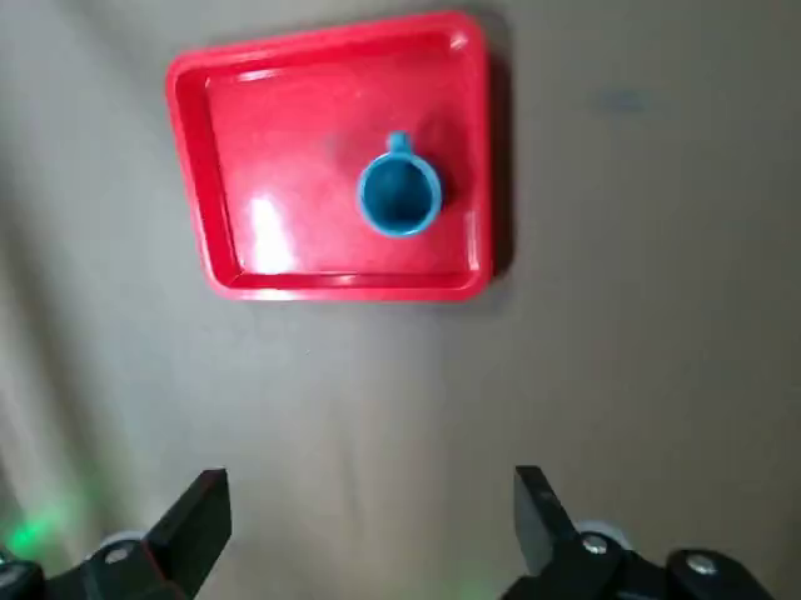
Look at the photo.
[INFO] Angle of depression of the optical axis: 66 deg
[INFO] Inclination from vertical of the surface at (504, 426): 90 deg
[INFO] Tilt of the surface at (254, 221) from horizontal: 1 deg
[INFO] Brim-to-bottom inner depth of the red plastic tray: 1.3 inches
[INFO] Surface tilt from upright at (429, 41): 20 deg
